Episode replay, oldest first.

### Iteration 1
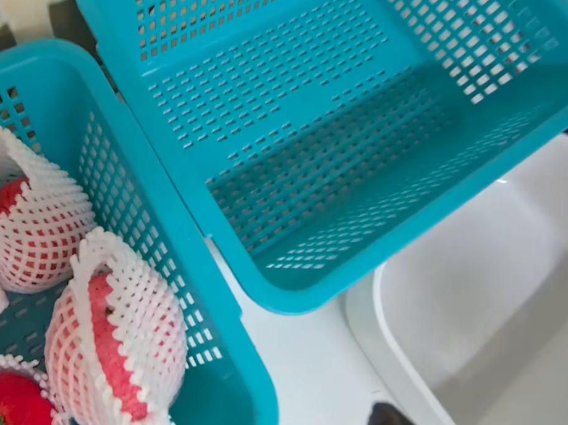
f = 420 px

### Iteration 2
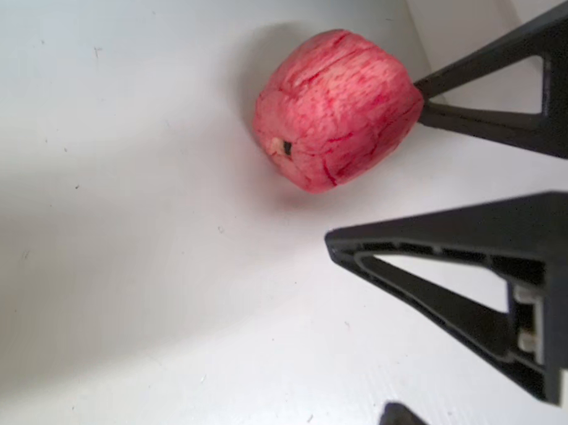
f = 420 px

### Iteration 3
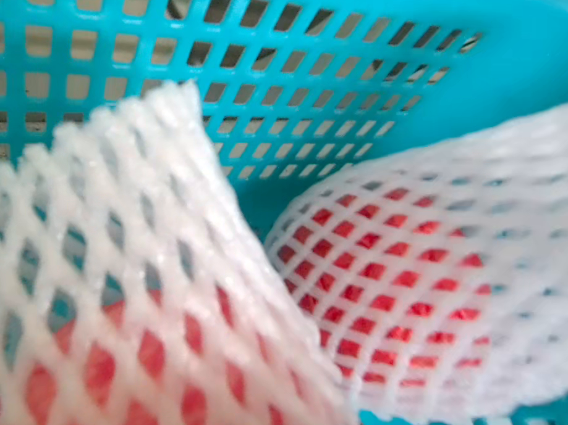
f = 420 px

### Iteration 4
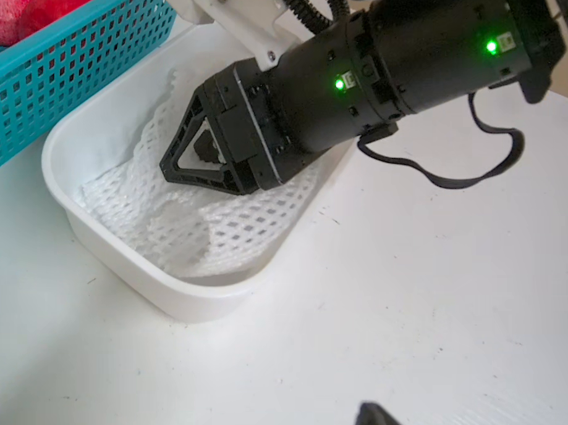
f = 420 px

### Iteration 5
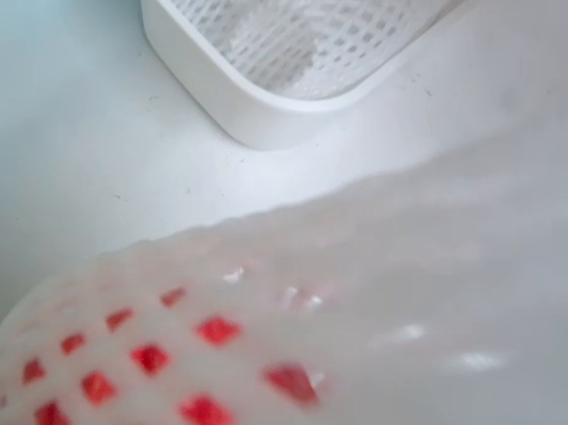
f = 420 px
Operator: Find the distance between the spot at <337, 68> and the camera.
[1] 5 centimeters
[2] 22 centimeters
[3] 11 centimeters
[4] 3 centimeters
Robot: 2
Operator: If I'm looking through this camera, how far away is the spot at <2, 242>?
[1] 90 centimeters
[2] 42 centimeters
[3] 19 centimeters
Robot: 3
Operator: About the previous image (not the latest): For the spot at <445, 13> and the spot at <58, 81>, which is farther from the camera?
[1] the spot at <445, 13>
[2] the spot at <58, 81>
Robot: 2
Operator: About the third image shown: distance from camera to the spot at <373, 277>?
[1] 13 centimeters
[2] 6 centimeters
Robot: 1
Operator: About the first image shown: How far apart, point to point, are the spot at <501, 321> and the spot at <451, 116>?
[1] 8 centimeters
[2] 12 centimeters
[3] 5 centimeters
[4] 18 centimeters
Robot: 4
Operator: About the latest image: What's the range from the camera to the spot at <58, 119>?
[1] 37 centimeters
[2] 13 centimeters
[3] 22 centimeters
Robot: 3
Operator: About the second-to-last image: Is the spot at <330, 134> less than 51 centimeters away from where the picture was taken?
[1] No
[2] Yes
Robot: 2
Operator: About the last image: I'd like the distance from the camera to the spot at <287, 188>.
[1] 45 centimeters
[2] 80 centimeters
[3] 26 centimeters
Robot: 3
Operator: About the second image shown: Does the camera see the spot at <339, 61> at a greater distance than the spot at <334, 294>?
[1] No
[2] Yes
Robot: 1
